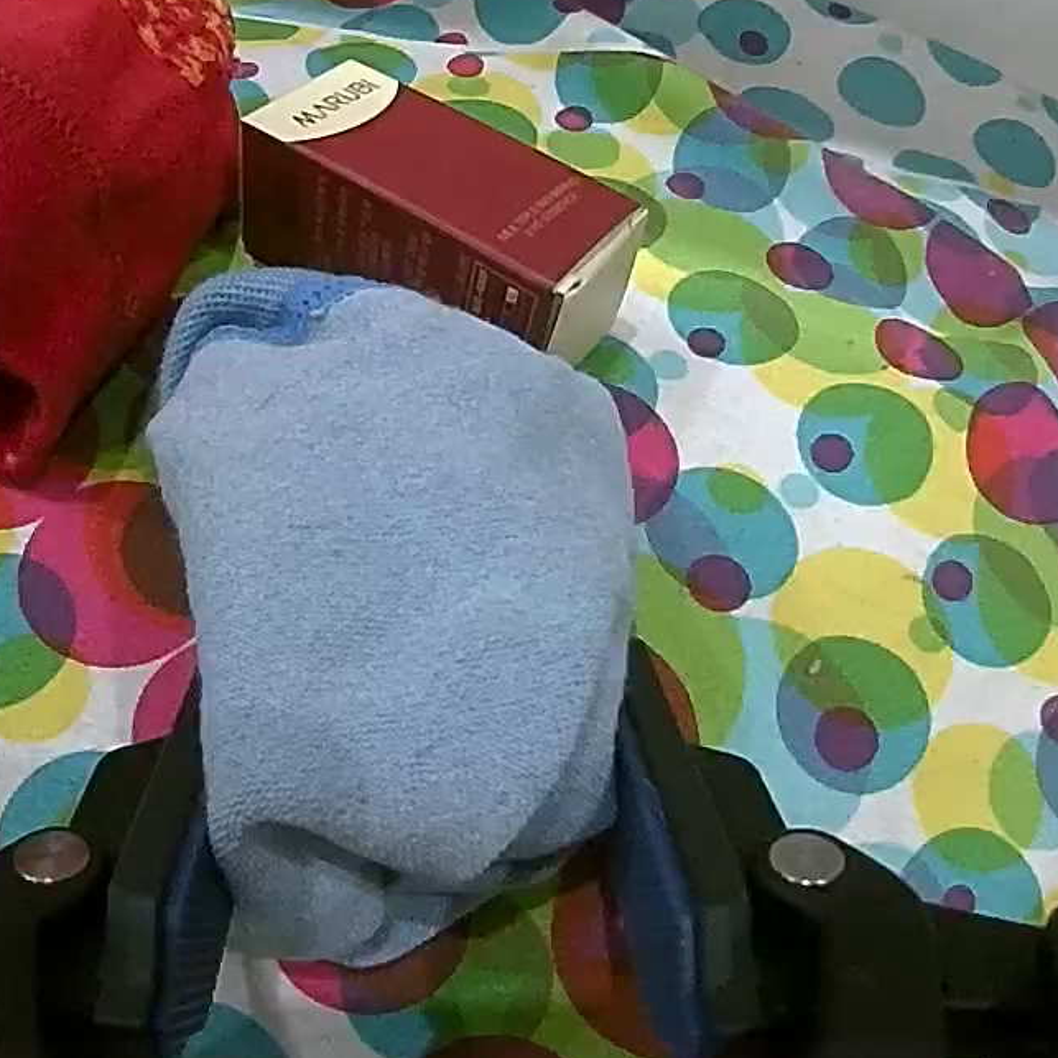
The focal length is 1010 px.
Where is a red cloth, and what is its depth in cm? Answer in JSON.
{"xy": [10, 193], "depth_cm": 11.9}
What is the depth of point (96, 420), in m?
0.153
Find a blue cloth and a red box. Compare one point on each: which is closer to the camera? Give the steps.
Blue cloth: pixel (403, 512), depth ≈ 10.2 cm
Red box: pixel (366, 178), depth ≈ 14.8 cm
Compare the depths: 10.2 < 14.8
Answer: blue cloth
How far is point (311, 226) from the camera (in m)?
0.158
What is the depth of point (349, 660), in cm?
9.2
